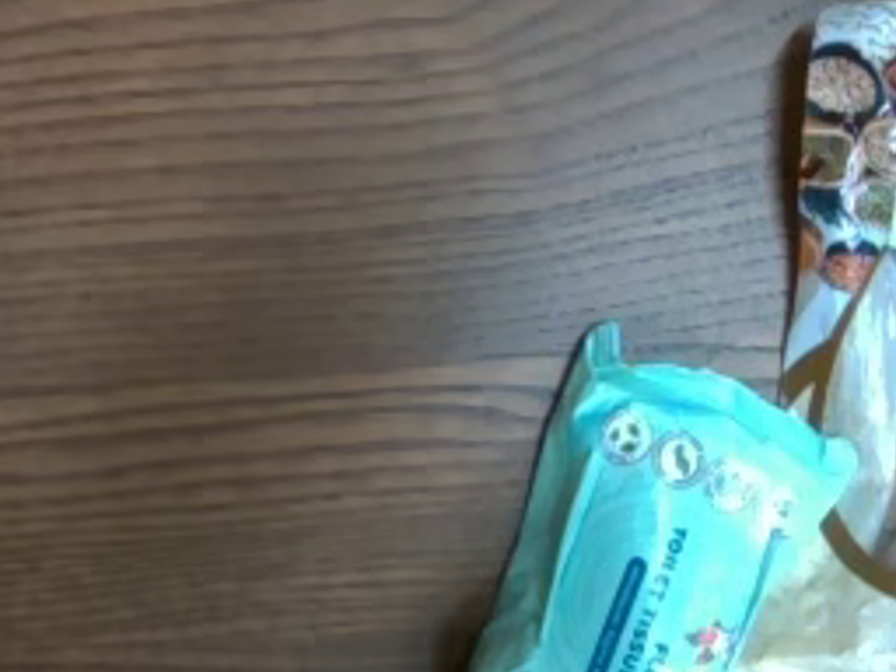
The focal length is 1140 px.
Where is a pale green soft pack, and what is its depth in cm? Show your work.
Location: (691, 484)
Edges: (516, 549), (739, 642)
Span in the image = √((739 − 516)² + (642 − 549)²) = 242 px
Real span ≈ 6.3 cm
Depth = focal length × real span / span in the image = 1140 × 6.3 / 242 = 29.7 cm
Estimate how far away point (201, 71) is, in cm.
31.9
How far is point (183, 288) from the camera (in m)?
0.316
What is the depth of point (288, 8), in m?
0.321
